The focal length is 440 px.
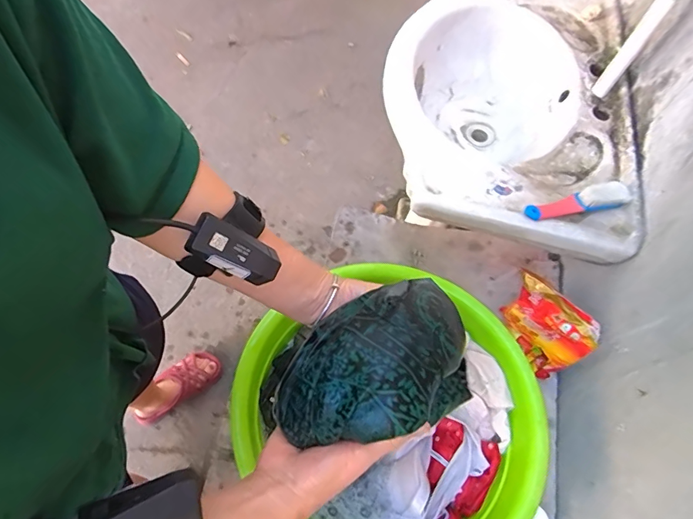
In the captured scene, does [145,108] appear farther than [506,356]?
No

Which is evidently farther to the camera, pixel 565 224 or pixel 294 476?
pixel 565 224

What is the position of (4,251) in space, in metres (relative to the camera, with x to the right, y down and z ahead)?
(-0.159, -0.004, 0.191)

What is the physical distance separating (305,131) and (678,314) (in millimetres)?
1439

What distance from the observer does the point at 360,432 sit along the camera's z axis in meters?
0.341

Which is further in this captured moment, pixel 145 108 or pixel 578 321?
pixel 578 321

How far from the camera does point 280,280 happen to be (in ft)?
1.314

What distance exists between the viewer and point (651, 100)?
0.747 m

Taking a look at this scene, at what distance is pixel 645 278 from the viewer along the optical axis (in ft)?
2.188

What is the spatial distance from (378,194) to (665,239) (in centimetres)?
107.7

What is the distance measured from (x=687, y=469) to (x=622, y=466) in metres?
0.103

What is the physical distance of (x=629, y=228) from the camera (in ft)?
2.256

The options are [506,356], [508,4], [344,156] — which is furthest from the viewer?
[344,156]

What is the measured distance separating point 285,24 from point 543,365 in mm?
1904

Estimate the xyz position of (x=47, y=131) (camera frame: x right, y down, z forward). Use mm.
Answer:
(-152, -65, 211)

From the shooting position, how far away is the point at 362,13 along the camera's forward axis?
6.841 ft

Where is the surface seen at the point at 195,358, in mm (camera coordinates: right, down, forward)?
(-447, 291, 1258)

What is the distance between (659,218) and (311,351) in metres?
0.566

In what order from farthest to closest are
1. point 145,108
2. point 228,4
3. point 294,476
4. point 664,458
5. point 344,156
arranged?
point 228,4
point 344,156
point 664,458
point 294,476
point 145,108

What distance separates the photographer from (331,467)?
34.2 cm

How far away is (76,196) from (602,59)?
36.68 inches

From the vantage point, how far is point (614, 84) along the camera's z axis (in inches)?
32.02

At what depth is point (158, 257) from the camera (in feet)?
4.753
